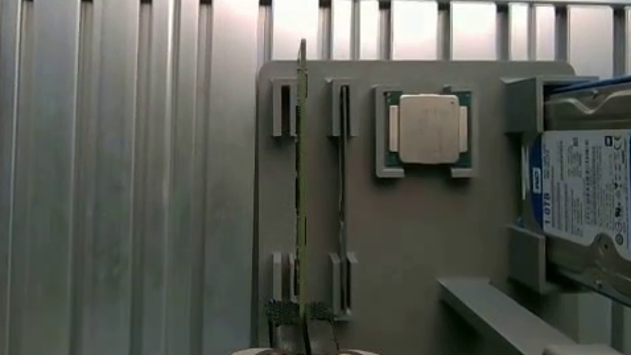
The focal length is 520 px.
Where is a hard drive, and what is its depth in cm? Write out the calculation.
Pixel: (609, 172)
Edge pixels: (609, 82), (609, 294)
Apparent size = 294 - 82 = 212 px
True size ~ 10.2 cm
Distance = focal length * true size / apparent size = 520 * 10.2 / 212 = 25.0 cm
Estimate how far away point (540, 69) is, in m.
0.340
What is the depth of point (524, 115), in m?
0.314
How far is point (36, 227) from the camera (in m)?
0.338
